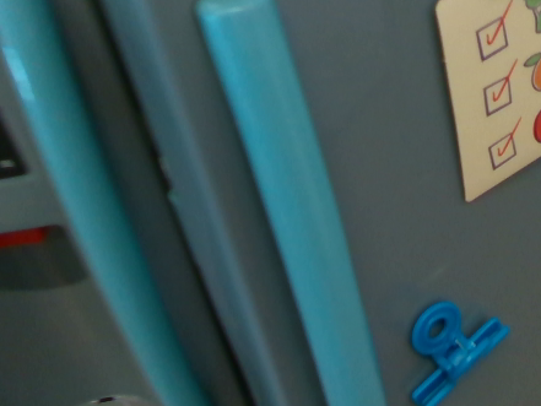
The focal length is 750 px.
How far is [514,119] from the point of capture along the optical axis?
26.4 centimetres

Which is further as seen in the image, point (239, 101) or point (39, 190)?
point (39, 190)

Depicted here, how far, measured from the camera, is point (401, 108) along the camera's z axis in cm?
23.9

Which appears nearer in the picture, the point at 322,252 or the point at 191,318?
the point at 322,252

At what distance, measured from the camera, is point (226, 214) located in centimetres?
22.0

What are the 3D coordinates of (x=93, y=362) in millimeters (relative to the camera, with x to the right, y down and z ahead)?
(-94, 85, 407)

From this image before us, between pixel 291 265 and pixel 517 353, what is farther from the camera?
pixel 517 353

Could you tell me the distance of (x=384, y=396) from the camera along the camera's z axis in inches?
10.35

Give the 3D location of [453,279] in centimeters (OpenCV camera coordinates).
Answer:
(7.0, 2.9, 28.5)

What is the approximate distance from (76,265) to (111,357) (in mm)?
68

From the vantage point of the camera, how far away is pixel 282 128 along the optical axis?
7.94 inches

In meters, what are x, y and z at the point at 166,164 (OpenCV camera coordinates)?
(-0.035, -0.013, 0.252)

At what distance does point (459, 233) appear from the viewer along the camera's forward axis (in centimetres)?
27.7

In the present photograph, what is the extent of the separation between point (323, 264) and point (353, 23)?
0.071m

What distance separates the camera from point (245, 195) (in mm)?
219

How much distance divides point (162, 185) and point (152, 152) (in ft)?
0.048

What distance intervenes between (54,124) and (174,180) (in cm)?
4.8

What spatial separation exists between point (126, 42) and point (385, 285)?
0.394 ft

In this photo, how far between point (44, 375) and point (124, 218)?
0.164 meters

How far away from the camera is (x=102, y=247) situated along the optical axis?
286 mm

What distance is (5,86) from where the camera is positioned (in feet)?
0.895
